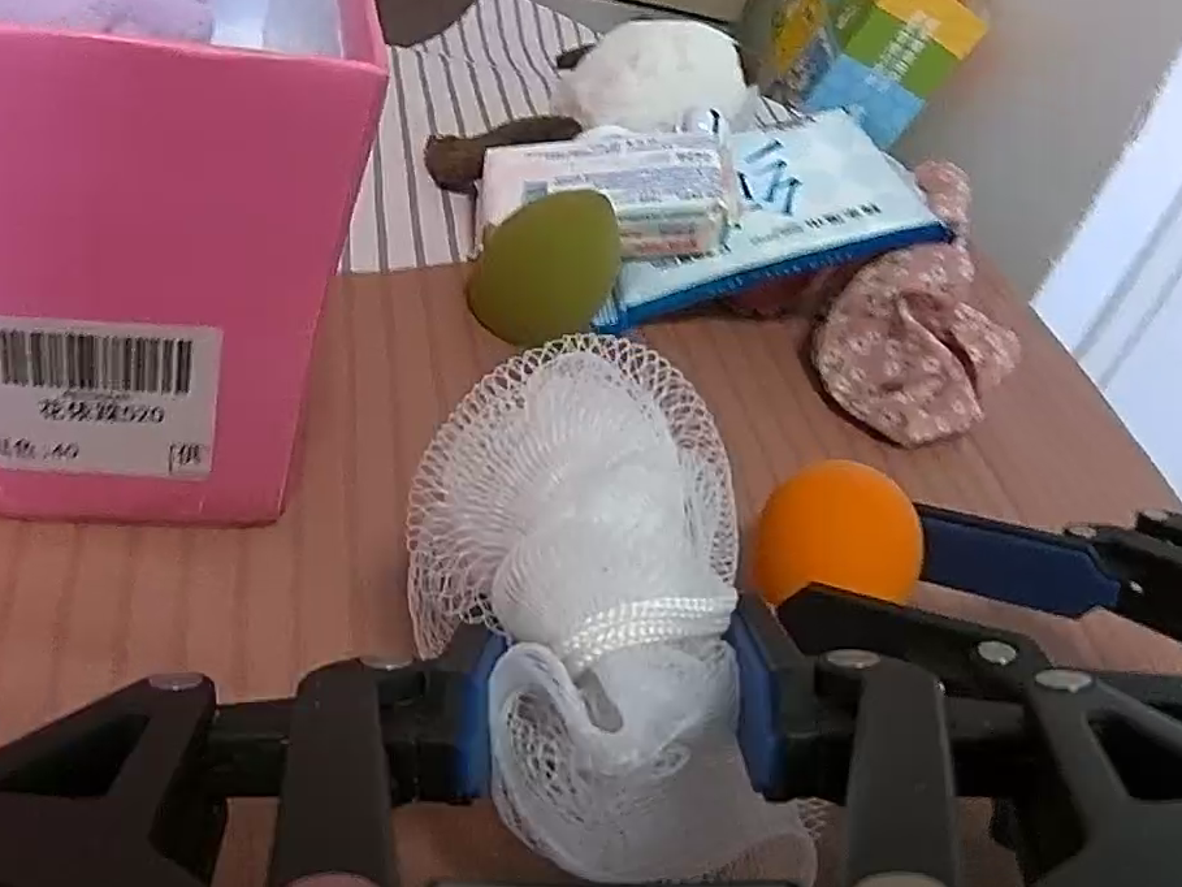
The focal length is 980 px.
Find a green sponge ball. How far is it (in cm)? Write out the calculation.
Position in the image: (545, 272)
Edge pixels: (468, 296), (620, 243)
Apparent size = √((620 − 468)² + (296 − 243)²) = 161 px
Real size ≈ 4.8 cm
Distance = focal length × real size ÷ apparent size = 980 × 4.8 ÷ 161 = 29.2 cm
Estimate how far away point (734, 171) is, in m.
0.320
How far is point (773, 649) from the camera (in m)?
0.119
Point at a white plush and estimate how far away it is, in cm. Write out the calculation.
Position in the image: (653, 73)
Edge pixels: (563, 76), (743, 76)
Apparent size = 743 − 563 = 180 px
Real size ≈ 7.0 cm
Distance = focal length × real size ÷ apparent size = 980 × 7.0 ÷ 180 = 38.1 cm
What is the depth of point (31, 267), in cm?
14.0
